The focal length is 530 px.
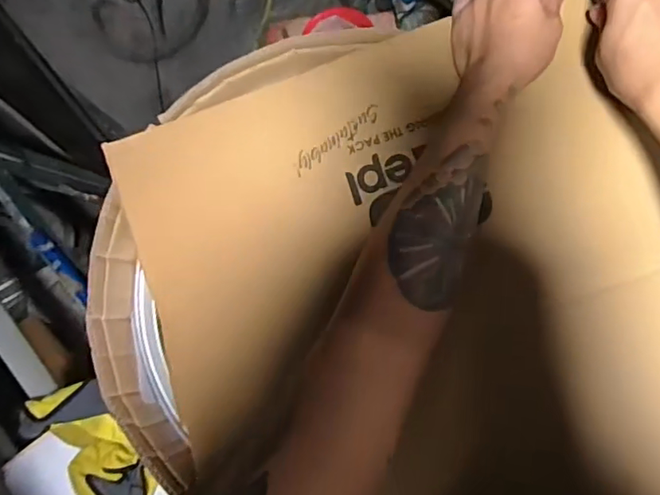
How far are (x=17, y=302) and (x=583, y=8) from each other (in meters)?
1.848

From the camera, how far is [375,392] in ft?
1.176

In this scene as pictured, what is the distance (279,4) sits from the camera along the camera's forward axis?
185.0cm

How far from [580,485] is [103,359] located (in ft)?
1.522

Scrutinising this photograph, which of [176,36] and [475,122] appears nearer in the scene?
[475,122]

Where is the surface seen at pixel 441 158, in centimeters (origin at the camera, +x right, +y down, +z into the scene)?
(9.1, -7.1, 41.5)

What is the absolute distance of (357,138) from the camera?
1.663 feet

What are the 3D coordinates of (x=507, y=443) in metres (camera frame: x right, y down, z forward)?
(0.157, 0.173, 0.445)

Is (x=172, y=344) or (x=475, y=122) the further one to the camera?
(x=172, y=344)

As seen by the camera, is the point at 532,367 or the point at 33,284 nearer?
the point at 532,367

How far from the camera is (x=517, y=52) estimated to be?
41.3 centimetres

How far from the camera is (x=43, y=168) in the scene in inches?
53.13

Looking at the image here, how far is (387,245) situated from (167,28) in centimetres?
190.5

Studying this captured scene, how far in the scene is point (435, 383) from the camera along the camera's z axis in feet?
1.520

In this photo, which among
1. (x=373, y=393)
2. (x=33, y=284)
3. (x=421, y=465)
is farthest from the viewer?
(x=33, y=284)

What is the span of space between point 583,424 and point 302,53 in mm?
451

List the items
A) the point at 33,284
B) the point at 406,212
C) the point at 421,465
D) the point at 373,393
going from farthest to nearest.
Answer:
the point at 33,284 > the point at 421,465 > the point at 406,212 > the point at 373,393

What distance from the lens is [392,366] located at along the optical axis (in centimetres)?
36.9

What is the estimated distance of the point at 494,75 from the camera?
0.415 m

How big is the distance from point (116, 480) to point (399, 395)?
2.606 feet

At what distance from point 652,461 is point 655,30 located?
33.6 centimetres

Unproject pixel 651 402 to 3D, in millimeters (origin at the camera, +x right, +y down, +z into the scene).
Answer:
(267, 129, 402)

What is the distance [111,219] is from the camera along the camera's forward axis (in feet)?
1.911
